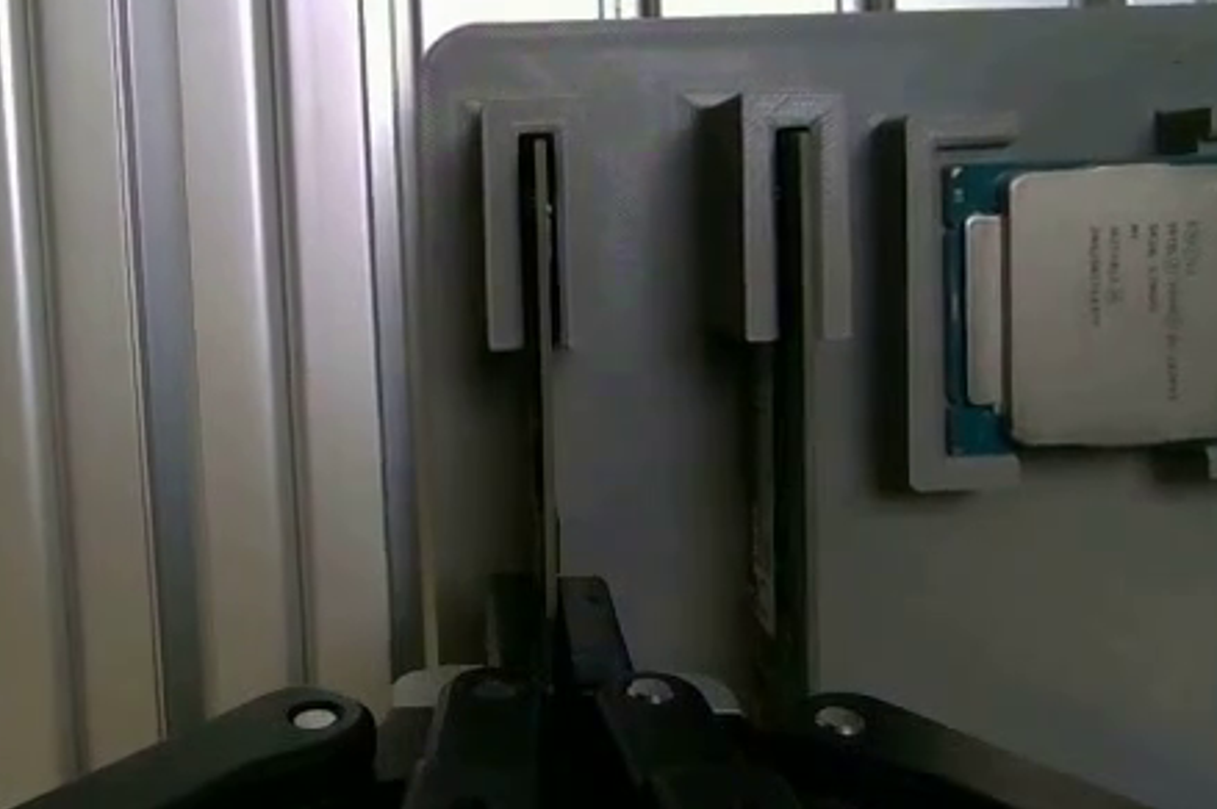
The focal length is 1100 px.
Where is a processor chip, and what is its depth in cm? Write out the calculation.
Location: (1129, 347)
Endpoints: (1129, 167), (1129, 444)
Size in pixels = 444 − 167 = 277 px
True size ≈ 4.1 cm
Distance = focal length × true size / size in pixels = 1100 × 4.1 / 277 = 16.3 cm
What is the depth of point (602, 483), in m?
0.174
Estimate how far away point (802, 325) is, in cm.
14.8
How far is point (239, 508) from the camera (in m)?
0.183
